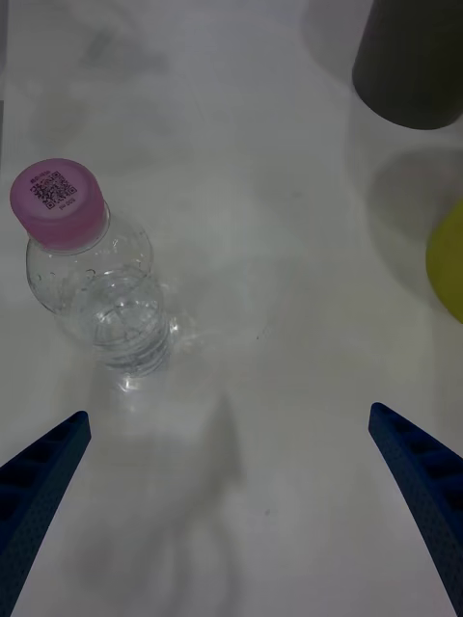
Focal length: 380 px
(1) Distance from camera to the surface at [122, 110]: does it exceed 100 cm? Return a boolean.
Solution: false
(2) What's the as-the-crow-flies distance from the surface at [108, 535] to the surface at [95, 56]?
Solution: 51.3 cm
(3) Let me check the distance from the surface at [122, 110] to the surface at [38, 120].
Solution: 9.3 cm
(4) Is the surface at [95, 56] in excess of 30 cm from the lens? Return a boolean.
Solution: true
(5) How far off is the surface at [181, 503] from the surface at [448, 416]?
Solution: 25.1 cm
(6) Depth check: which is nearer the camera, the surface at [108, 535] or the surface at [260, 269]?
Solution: the surface at [108, 535]
